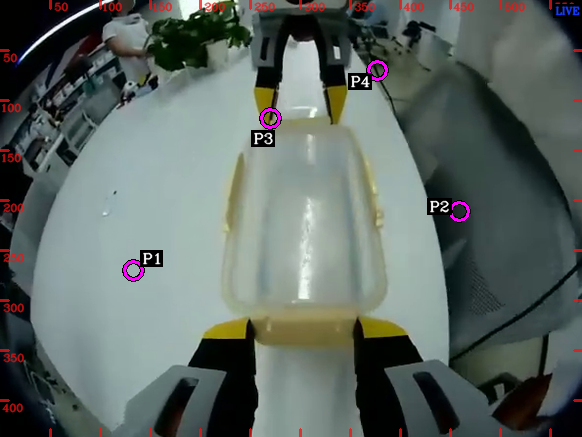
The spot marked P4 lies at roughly two hundred eight centimetres from the camera.
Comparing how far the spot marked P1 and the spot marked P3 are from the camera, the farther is the spot marked P1.
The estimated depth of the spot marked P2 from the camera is twenty-four centimetres.
